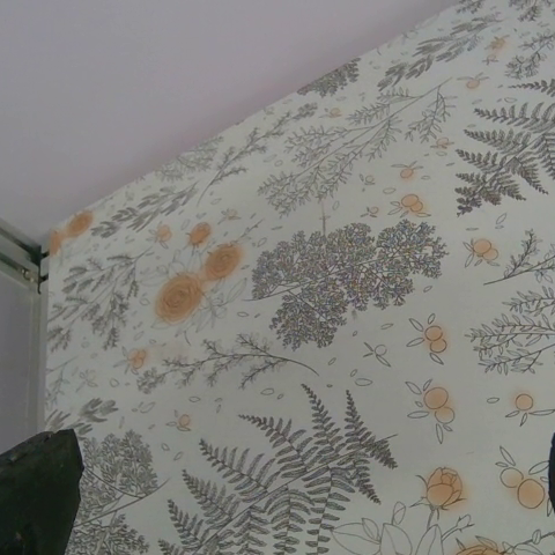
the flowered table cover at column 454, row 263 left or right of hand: right
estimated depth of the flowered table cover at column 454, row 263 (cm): 29.7
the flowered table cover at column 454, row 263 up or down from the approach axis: down
